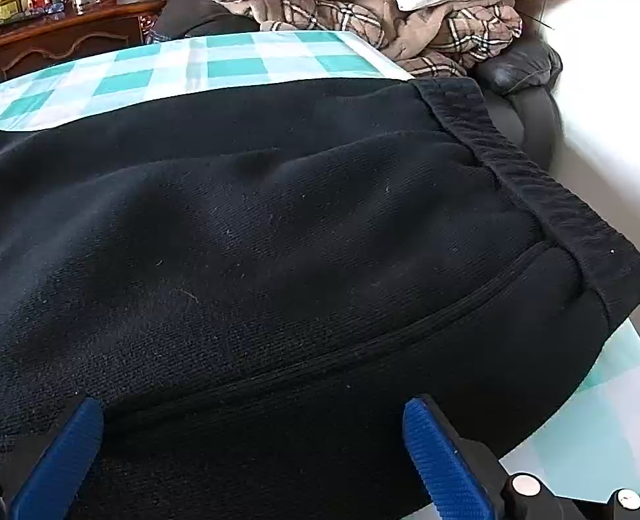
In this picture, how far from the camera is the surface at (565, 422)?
about 138 mm

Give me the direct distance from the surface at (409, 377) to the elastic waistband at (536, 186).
about 121 mm

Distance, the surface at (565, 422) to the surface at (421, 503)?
about 77 mm

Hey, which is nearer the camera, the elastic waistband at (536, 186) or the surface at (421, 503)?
the surface at (421, 503)

